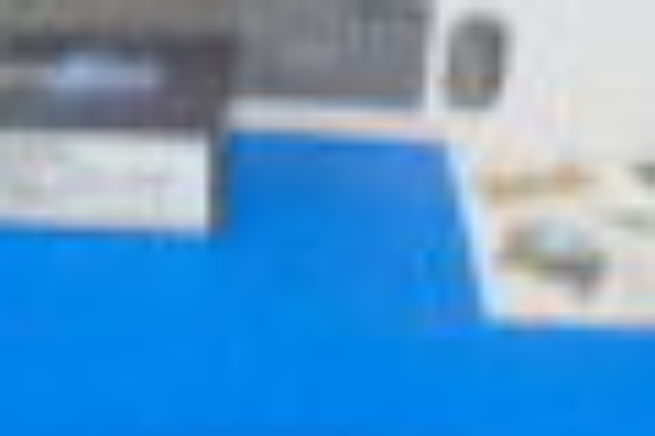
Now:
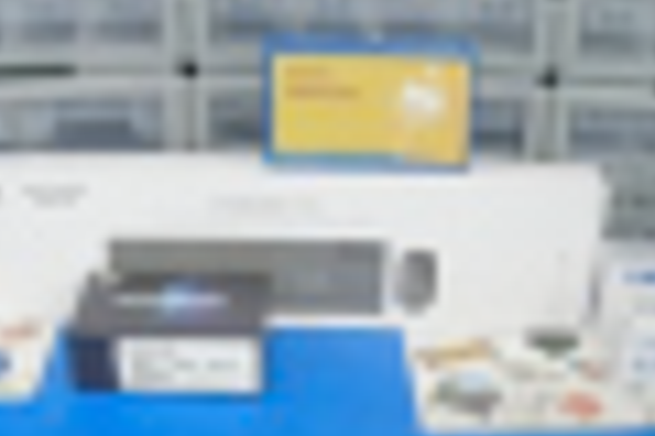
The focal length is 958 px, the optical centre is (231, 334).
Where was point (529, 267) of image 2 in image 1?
[651, 60]
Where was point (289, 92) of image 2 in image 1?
out of view
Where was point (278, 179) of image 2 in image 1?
out of view
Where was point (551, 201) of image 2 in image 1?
out of view
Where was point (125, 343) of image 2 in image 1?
out of view
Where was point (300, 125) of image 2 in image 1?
out of view
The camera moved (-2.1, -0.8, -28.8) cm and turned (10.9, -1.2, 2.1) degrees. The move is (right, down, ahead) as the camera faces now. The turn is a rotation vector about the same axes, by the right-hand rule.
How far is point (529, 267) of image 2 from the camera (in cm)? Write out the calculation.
Match in image 1: (651, 60)
Lens distortion: too large to triangulate
Depth by eye ≈ 73.7 cm
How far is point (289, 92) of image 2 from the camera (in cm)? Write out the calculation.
Match in image 1: out of view, so can't triangulate
Depth by eye ≈ 68.2 cm
